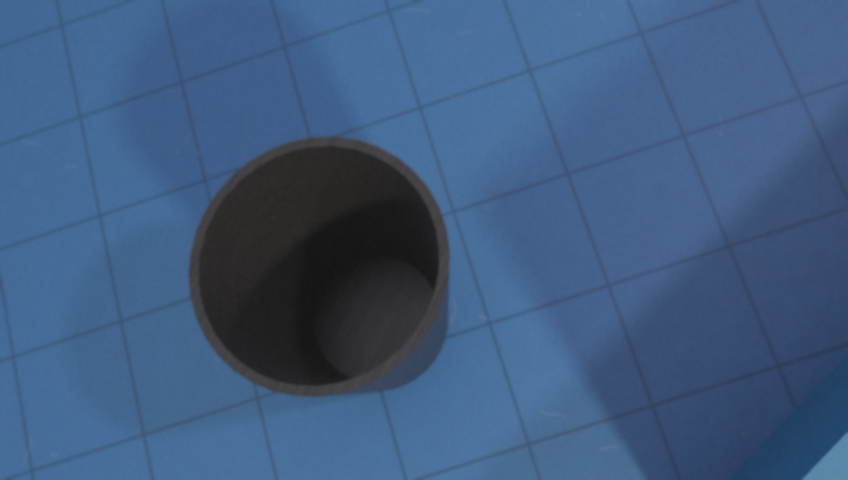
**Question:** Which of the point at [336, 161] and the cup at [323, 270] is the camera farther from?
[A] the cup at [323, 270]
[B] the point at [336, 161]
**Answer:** A

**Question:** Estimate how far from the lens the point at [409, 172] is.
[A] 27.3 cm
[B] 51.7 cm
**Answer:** A

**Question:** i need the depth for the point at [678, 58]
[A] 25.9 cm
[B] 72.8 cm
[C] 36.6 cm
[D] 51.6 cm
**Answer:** C

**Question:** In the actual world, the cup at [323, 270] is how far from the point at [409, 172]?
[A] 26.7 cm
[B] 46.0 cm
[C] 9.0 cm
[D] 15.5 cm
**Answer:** C

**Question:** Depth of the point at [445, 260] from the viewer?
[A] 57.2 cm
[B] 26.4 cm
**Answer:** B

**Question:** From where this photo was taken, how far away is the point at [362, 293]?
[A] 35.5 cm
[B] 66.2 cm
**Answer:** A

